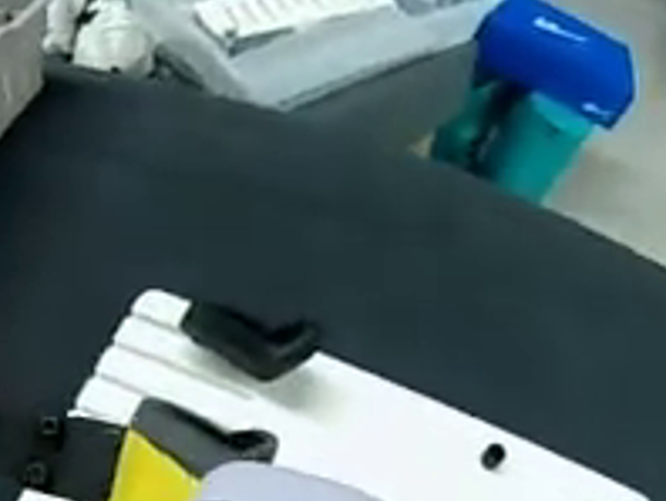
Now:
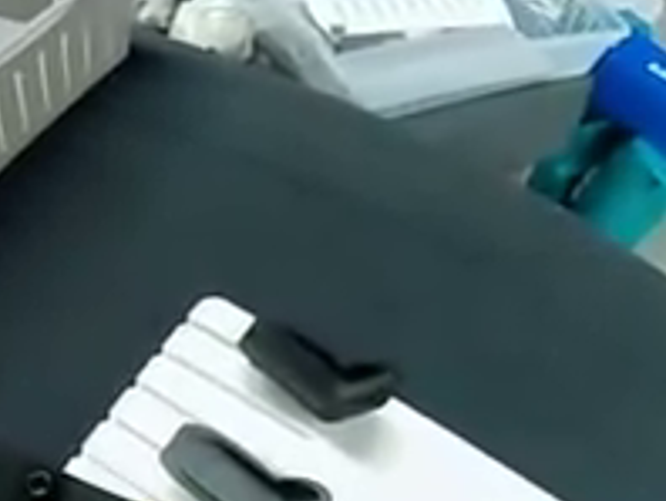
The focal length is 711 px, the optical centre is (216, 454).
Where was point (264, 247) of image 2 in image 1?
[190, 240]
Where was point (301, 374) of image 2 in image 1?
[236, 344]
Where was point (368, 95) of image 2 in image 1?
[265, 92]
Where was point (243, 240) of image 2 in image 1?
[171, 237]
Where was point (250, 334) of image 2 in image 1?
[188, 317]
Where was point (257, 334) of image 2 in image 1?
[194, 316]
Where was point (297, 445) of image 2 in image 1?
[241, 405]
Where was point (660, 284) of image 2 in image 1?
[551, 221]
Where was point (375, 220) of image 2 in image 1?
[283, 203]
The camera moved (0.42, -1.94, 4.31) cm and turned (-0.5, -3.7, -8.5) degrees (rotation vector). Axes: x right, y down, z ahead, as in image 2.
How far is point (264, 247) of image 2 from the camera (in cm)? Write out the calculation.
Same point in image 1: (190, 240)
Lens distortion: too large to triangulate
Estimated depth ≈ 35.5 cm
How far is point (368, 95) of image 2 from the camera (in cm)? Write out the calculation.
Same point in image 1: (265, 92)
Lens distortion: too large to triangulate
Estimated depth ≈ 53.3 cm
